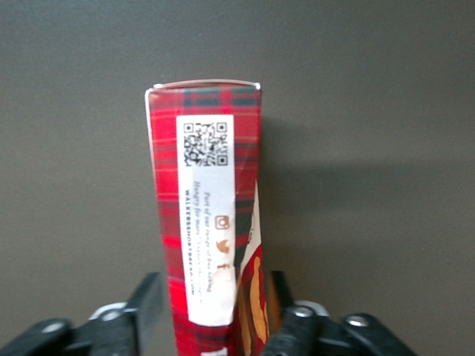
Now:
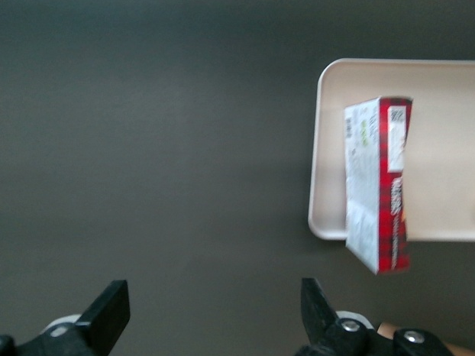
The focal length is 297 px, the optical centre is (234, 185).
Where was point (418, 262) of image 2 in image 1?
out of view
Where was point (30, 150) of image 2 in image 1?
[39, 252]
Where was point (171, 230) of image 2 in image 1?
out of view
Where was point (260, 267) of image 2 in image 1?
out of view
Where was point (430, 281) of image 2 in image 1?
out of view
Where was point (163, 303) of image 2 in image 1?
out of view
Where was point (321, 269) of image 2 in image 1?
out of view
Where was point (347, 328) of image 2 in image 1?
on the gripper
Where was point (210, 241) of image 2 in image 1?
out of view
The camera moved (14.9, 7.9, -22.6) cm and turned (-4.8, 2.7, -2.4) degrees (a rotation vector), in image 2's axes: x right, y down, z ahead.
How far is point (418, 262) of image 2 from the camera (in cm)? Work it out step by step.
Same point in image 1: out of view, so can't triangulate
Depth ≈ 47.9 cm
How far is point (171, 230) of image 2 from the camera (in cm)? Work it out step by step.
Same point in image 1: out of view, so can't triangulate
Depth ≈ 46.6 cm
